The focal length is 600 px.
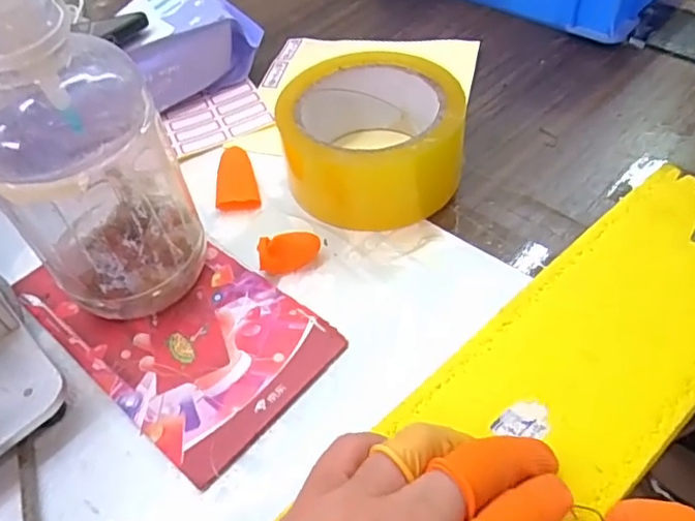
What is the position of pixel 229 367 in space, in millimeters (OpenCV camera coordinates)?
(-56, 51, 282)

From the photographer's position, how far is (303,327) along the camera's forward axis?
0.962 ft

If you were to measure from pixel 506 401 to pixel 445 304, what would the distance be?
72 millimetres

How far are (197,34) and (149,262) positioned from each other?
194 millimetres

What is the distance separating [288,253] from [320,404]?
82 mm

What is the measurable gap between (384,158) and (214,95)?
17.8 centimetres

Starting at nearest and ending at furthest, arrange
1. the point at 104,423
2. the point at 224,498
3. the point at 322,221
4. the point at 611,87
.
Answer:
1. the point at 224,498
2. the point at 104,423
3. the point at 322,221
4. the point at 611,87

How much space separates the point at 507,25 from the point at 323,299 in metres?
0.286

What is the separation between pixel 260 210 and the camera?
1.159 feet

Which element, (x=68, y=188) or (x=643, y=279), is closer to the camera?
(x=68, y=188)

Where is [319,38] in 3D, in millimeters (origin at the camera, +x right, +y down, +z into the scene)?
(-22, -175, 471)

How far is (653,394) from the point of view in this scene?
23.5 cm

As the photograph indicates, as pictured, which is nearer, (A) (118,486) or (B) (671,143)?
(A) (118,486)

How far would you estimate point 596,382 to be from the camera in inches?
9.38

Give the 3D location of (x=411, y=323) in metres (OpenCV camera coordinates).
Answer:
(0.031, 0.031, 0.293)

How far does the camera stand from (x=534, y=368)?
0.244 meters

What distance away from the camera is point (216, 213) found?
35.0 cm

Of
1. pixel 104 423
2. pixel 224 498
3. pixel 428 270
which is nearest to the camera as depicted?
pixel 224 498

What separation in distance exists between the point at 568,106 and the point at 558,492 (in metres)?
0.275

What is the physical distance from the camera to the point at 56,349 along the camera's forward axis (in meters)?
0.298

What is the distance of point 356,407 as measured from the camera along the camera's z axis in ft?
0.880

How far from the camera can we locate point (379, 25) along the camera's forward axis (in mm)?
478

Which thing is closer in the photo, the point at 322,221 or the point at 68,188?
the point at 68,188
